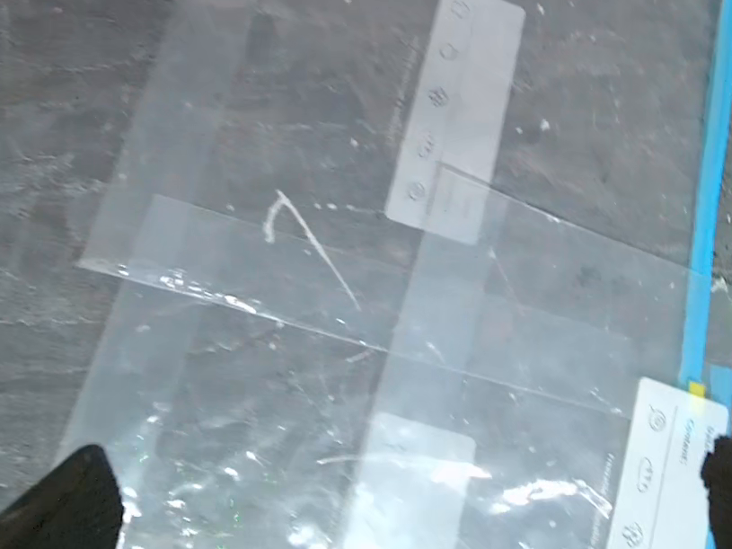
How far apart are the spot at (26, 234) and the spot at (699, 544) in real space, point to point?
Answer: roughly 36.2 centimeters
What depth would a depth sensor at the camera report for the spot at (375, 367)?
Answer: roughly 31.3 centimeters
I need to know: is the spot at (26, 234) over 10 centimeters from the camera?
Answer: yes
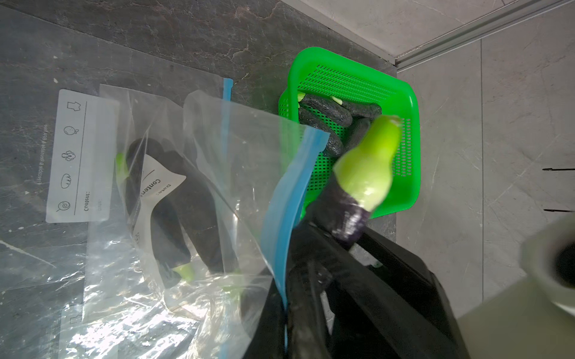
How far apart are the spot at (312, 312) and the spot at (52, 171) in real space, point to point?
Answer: roughly 30.9 centimeters
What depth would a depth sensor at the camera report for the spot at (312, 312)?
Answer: roughly 6.9 centimeters
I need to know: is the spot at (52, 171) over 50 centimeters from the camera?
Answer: no
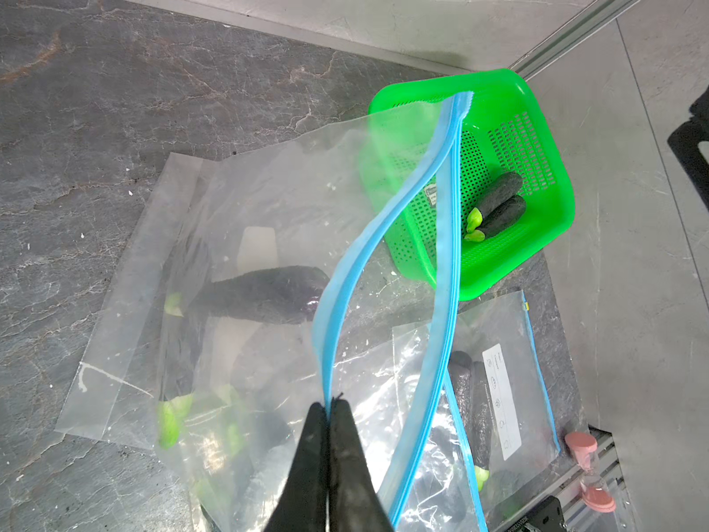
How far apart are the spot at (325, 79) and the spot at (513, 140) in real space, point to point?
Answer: roughly 35.9 centimeters
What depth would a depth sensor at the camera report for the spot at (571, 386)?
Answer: roughly 62.2 centimeters
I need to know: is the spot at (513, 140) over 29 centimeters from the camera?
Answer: yes
